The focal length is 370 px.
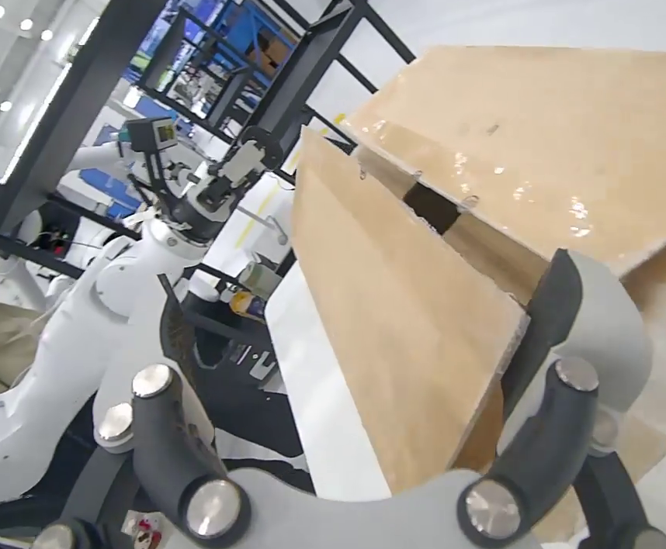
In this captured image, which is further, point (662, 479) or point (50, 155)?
point (50, 155)

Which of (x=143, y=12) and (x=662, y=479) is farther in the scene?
(x=143, y=12)

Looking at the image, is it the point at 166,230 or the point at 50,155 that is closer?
the point at 166,230

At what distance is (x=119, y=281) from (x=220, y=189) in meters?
0.167

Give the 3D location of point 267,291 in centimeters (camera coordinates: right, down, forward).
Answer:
(-18.9, 4.5, 112.3)

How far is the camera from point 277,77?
92.4cm

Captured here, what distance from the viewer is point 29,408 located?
0.529 metres

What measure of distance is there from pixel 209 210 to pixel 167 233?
55mm

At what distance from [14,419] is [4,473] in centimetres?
7.1

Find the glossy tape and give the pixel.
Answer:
[508, 191]

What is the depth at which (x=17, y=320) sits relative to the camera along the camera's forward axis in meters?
0.835

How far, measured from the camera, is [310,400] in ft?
1.758

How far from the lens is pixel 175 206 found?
45.5cm

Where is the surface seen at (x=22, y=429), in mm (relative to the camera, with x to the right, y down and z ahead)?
(-400, 199, 531)

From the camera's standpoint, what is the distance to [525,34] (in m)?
1.345

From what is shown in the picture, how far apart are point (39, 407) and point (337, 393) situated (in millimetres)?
384

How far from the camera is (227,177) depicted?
1.459ft

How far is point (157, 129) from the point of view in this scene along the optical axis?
17.40 inches
